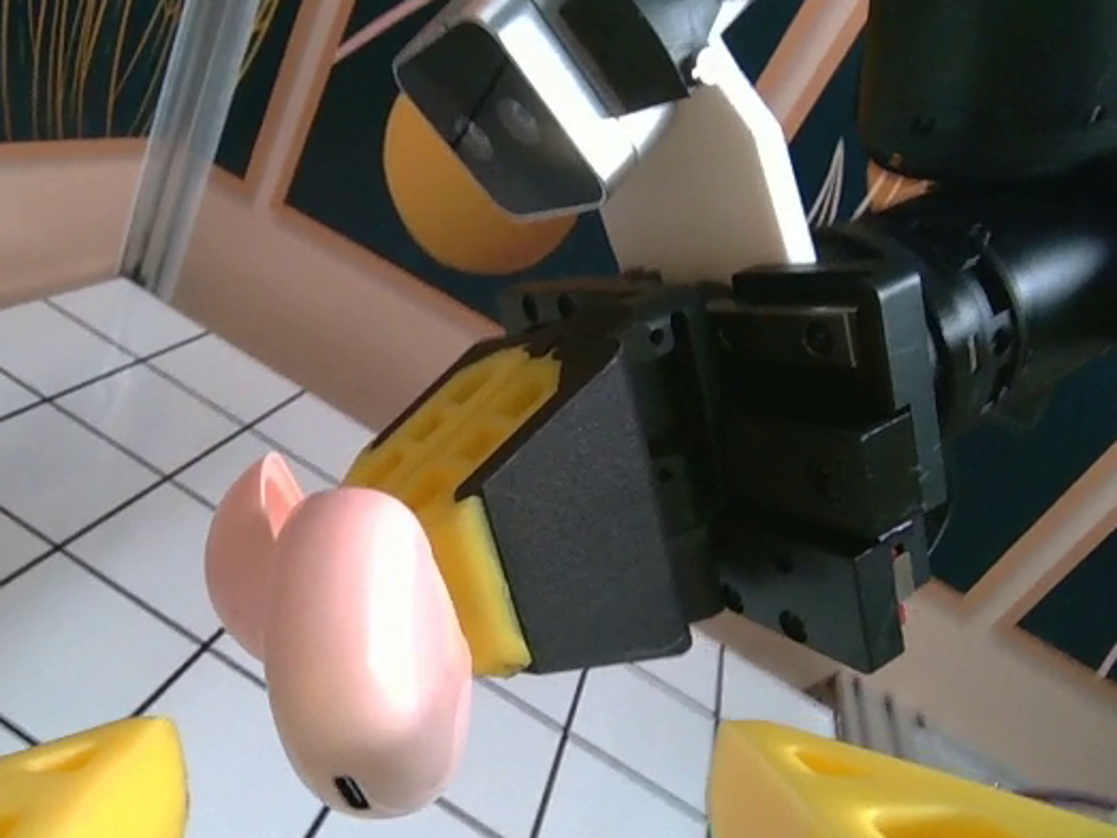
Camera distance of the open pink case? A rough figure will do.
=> 0.10 m.
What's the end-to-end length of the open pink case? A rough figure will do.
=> 0.06 m.
